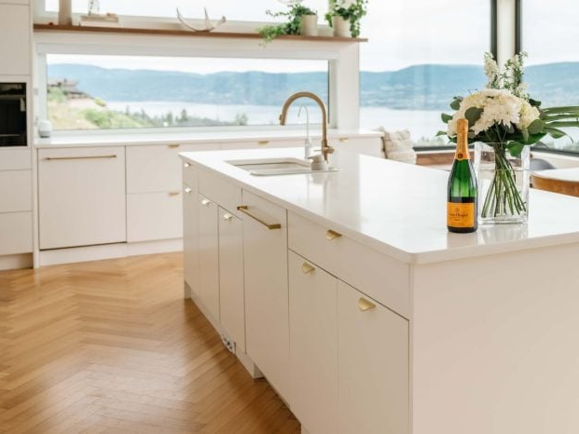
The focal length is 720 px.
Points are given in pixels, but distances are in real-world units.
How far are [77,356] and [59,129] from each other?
311 cm

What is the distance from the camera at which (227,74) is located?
683 centimetres

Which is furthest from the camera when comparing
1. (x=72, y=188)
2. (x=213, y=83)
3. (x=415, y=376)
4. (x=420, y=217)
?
(x=213, y=83)

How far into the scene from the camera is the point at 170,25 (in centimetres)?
639

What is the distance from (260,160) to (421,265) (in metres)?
2.28

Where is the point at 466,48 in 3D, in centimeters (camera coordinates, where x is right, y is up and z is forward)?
(193, 183, 784)

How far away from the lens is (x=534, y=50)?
749 cm

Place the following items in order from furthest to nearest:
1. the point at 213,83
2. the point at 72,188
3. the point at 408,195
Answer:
the point at 213,83 > the point at 72,188 > the point at 408,195

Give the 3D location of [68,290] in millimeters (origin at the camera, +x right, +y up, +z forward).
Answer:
(-1441, -478, 4767)

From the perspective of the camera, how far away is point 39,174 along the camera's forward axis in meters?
5.34

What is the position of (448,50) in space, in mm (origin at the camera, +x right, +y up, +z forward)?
(1708, 1794, 7754)

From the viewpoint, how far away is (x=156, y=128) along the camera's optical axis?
6549 millimetres

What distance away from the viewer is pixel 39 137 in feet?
19.1

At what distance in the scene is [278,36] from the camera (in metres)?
6.56

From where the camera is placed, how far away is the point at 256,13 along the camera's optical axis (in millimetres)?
6762

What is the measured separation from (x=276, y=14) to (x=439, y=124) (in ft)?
7.22

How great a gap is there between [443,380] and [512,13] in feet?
22.2

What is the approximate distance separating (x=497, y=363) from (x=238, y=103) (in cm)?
534

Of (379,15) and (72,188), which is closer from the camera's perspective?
(72,188)

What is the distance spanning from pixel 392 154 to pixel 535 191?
420 cm

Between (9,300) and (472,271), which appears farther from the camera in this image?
(9,300)

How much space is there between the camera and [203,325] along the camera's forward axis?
13.1 ft

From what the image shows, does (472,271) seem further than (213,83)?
No
